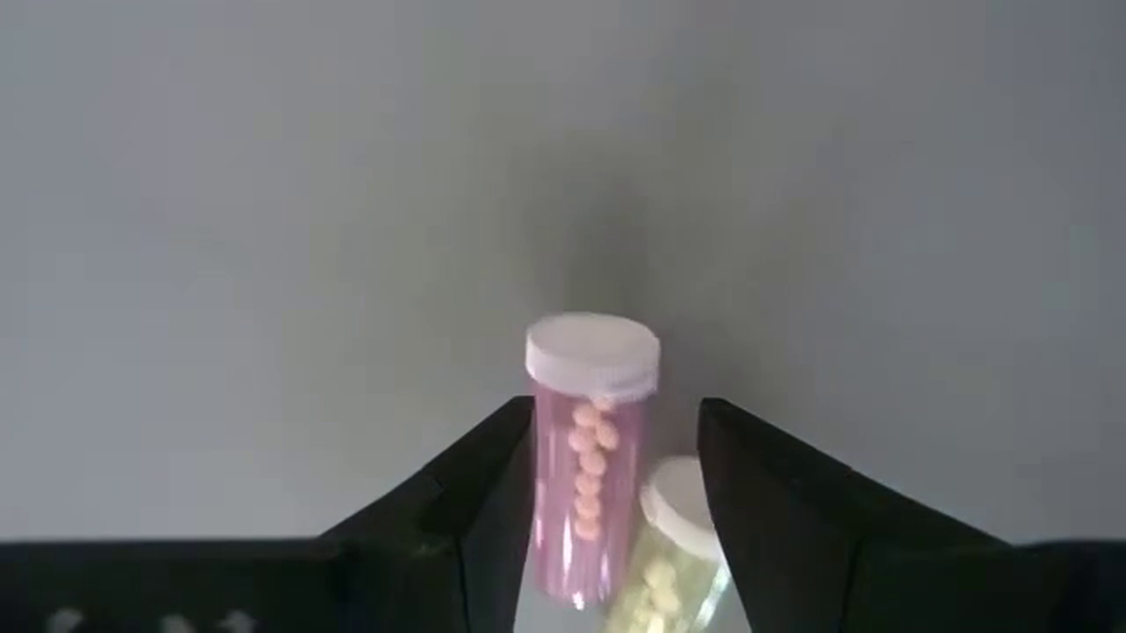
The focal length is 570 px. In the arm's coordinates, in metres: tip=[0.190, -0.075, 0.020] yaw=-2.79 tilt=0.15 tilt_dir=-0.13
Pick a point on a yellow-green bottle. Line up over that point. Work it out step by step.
Yellow-green bottle: pixel (660, 554)
Going straight down, the gripper lands at: (621, 414)
Gap right in the image: about 0.010 m
Gap up in the image: about -0.038 m
Image right, in the arm's axes = (cos(yaw), sin(yaw)) = (cos(-2.79), sin(-2.79)) = (-0.939, -0.344)
Image up, in the arm's axes = (-sin(yaw), cos(yaw)) = (0.344, -0.939)
Move = gap right * image right + gap up * image up = 0.010 * (-0.939, -0.344) + (-0.038) * (0.344, -0.939) = (-0.022, 0.032) m
Target = tip + move = (0.190, -0.075) + (-0.022, 0.032) = (0.168, -0.043) m
Length of the move = sqrt((-0.022)^2 + 0.032^2) = 0.039 m
Lined up already (within 0.02 m)? 0.039 >= 0.02, so no
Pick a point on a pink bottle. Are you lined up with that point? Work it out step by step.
Pink bottle: pixel (592, 468)
Going straight down, the gripper lands at: (621, 414)
Gap right in the image: about -0.006 m
Gap up in the image: about -0.014 m
Image right, in the arm's axes = (cos(yaw), sin(yaw)) = (cos(-2.79), sin(-2.79)) = (-0.939, -0.344)
Image up, in the arm's axes = (-sin(yaw), cos(yaw)) = (0.344, -0.939)
Move = gap right * image right + gap up * image up = -0.006 * (-0.939, -0.344) + (-0.014) * (0.344, -0.939) = (0.001, 0.015) m
Target = tip + move = (0.190, -0.075) + (0.001, 0.015) = (0.191, -0.060) m
Length of the move = sqrt(0.001^2 + 0.015^2) = 0.015 m
Lined up (within 0.02 m)? 0.015 < 0.02, so yes
